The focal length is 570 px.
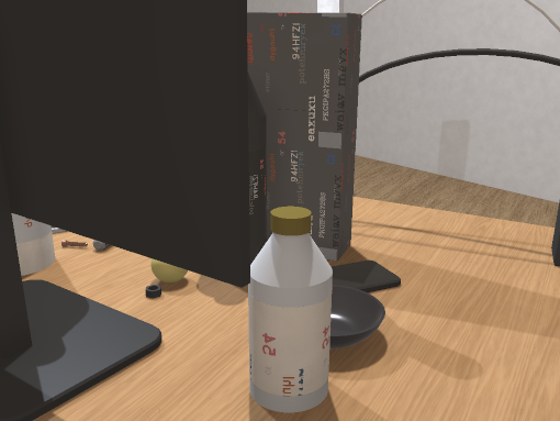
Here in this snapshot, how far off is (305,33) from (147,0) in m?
0.357

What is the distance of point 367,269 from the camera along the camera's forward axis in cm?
67.7

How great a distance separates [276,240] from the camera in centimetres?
41.6

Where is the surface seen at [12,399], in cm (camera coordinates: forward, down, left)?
(43.5, 14.4, 20.3)

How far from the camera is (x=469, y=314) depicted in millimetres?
587

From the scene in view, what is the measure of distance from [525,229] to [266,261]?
0.572 m

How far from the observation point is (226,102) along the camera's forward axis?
1.021ft

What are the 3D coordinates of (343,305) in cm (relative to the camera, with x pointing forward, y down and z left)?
(57.7, 9.6, -6.4)

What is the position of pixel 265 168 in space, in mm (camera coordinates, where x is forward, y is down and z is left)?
(662, -48, 17)

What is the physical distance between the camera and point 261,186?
0.659m

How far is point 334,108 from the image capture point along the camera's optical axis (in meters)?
0.669

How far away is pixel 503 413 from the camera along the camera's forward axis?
0.433m

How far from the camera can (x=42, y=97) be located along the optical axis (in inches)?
16.11

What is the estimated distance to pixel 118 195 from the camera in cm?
38.6
